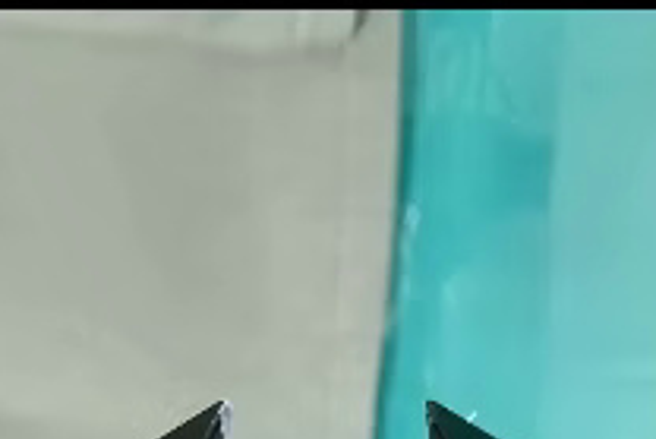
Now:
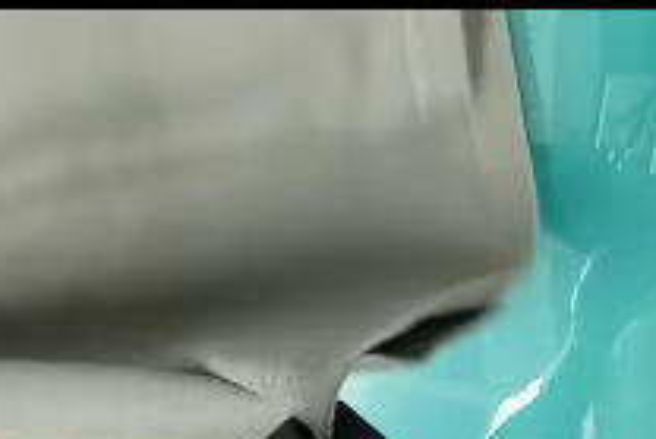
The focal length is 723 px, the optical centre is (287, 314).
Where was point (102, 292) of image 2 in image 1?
out of view
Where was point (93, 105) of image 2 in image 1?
out of view
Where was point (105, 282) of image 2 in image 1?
out of view
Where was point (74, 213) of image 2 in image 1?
out of view
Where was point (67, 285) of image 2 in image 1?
out of view
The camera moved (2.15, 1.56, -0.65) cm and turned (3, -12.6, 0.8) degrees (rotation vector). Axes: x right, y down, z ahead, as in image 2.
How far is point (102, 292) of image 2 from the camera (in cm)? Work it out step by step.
In image 1: out of view, so can't triangulate
Estimated depth ≈ 32.8 cm
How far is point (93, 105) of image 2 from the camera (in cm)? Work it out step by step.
In image 1: out of view, so can't triangulate
Estimated depth ≈ 29.9 cm
